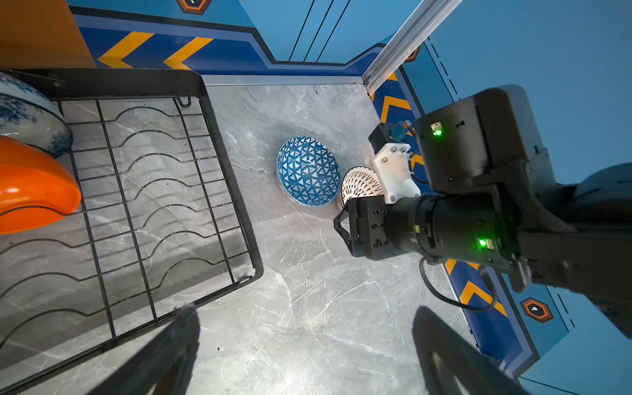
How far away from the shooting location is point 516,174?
142 mm

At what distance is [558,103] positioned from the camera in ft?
1.20

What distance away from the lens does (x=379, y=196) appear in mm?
252

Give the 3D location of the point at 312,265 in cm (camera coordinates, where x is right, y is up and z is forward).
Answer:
(0.8, -11.6, 38.0)

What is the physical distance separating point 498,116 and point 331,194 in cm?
25.2

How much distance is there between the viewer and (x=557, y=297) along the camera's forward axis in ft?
1.38

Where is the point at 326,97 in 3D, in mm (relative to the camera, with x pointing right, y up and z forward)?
(42, 208, 513)

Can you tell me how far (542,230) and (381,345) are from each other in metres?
0.35

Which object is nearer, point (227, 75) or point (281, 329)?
point (281, 329)

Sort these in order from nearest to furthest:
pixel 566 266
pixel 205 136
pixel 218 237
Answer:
1. pixel 566 266
2. pixel 218 237
3. pixel 205 136

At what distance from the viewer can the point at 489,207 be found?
0.16 meters

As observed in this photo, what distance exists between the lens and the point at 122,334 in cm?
25.2

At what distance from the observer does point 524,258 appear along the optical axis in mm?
141

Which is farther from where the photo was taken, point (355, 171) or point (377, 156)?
point (355, 171)

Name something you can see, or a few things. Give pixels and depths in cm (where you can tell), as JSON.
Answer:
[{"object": "dish rack", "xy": [232, 171], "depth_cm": 29.6}, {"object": "blue-white floral bowl", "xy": [27, 116]}, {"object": "plain orange bowl", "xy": [34, 184]}]

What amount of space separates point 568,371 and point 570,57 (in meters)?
0.54

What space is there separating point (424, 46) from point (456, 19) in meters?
0.07

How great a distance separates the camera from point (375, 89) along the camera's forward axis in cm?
63.5
